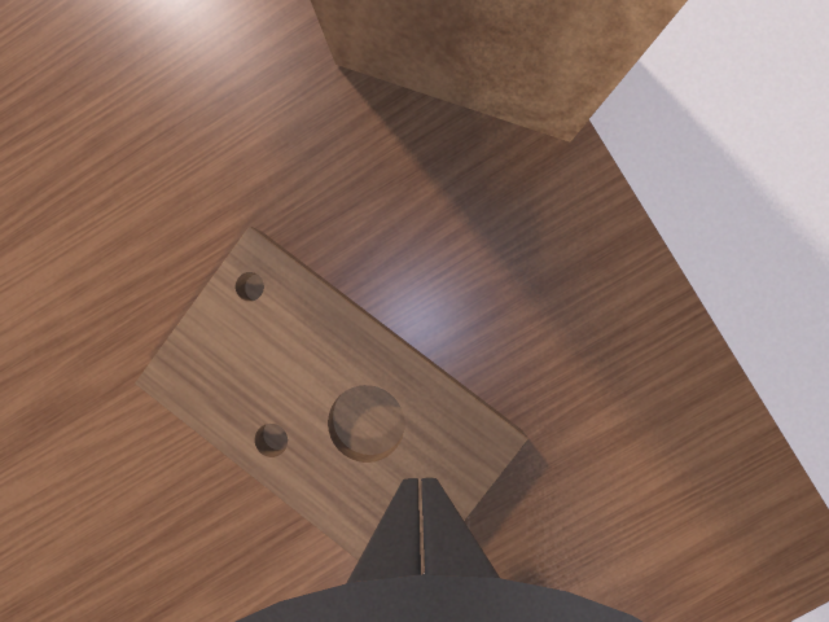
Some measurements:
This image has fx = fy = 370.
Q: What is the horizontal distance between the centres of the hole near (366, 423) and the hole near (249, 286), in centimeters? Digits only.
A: 7.2
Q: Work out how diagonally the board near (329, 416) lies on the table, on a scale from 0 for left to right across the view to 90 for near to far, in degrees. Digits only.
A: 37
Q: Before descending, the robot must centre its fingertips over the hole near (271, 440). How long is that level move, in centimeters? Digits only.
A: 6.1
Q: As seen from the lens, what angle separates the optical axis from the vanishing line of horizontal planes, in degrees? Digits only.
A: 87
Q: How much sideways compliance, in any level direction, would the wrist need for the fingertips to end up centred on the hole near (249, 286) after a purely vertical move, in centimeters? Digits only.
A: 9.5
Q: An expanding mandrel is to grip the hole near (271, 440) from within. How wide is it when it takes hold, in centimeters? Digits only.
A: 1.4
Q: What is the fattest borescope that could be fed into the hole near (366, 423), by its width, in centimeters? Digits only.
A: 3.1
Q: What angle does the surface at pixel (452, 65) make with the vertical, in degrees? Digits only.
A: 0
